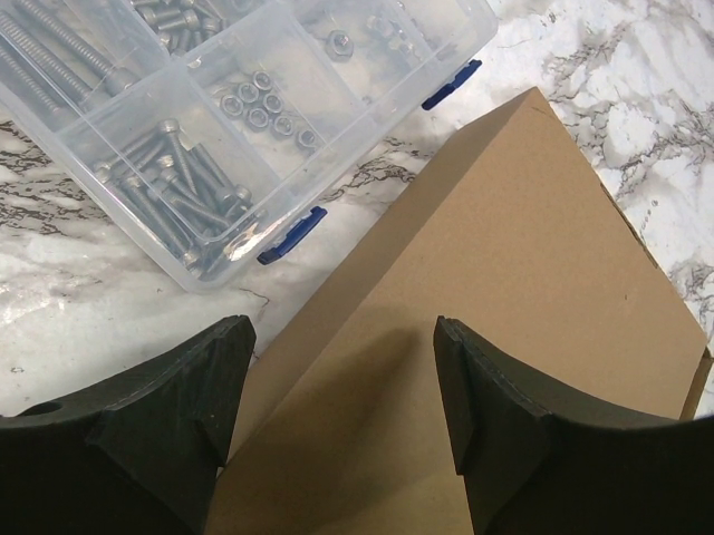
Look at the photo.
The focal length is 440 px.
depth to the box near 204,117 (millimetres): 186
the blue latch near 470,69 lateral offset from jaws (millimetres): 61 to the right
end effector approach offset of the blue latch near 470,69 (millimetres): 134
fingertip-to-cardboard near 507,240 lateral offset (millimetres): 67 to the right
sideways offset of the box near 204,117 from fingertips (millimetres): 60 to the left
